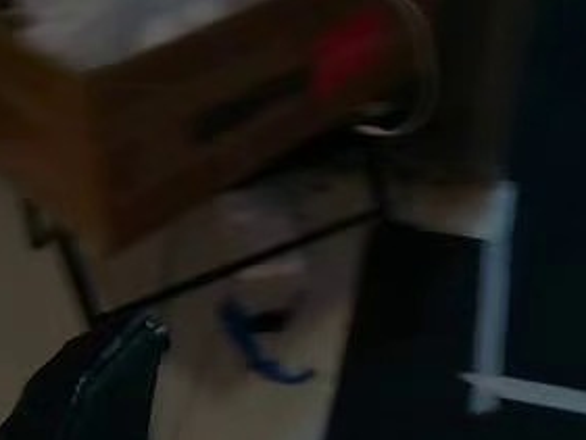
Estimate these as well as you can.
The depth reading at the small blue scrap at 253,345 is 111cm.
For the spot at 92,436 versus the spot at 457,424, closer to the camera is the spot at 92,436.
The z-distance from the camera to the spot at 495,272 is 119cm.
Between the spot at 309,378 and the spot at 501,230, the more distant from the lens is the spot at 501,230.
